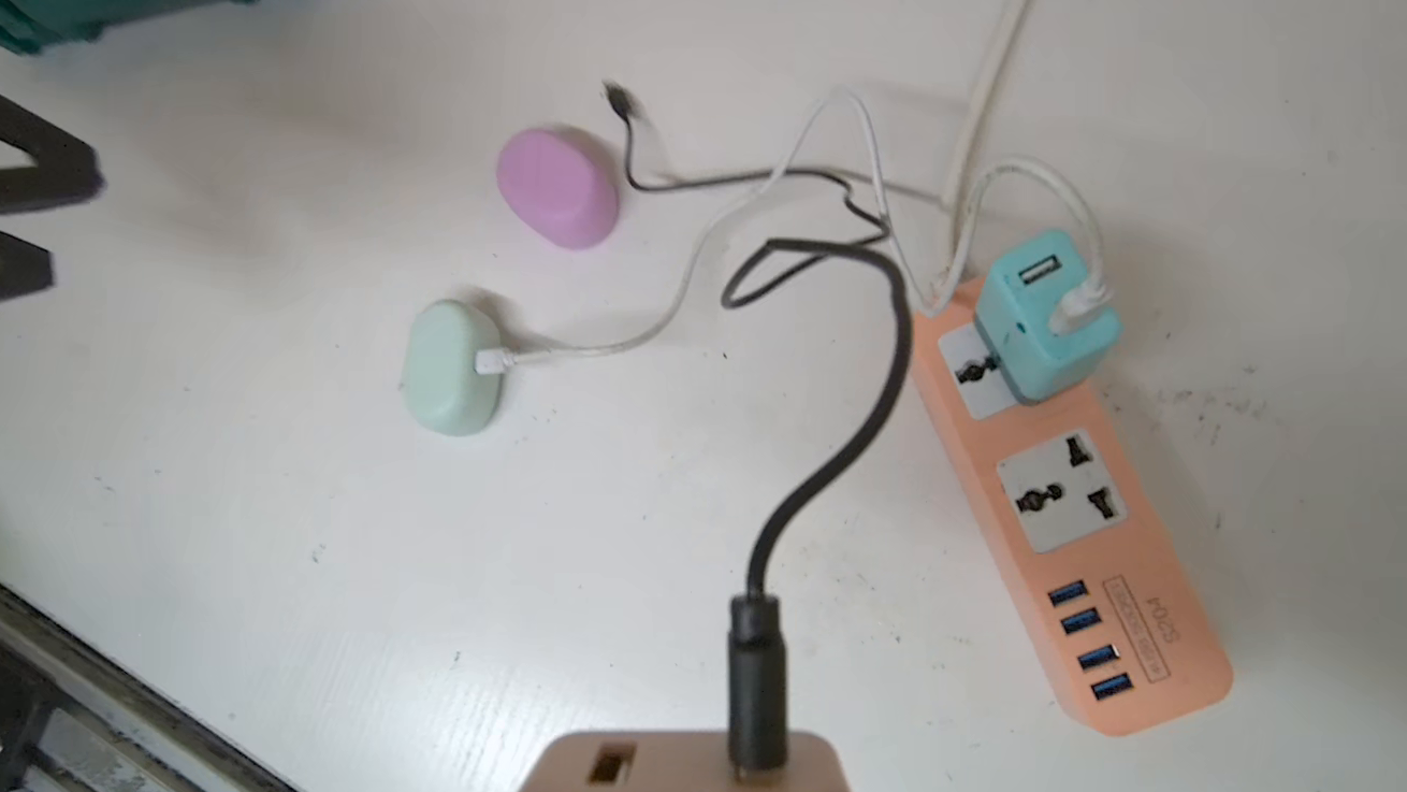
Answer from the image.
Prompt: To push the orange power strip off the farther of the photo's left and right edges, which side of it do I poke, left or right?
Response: right

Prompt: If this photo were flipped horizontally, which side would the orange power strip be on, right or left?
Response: left

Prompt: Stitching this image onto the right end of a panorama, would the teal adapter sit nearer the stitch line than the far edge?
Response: no

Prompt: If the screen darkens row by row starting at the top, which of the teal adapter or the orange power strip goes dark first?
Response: the teal adapter

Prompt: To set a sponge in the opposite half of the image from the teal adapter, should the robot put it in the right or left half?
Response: left

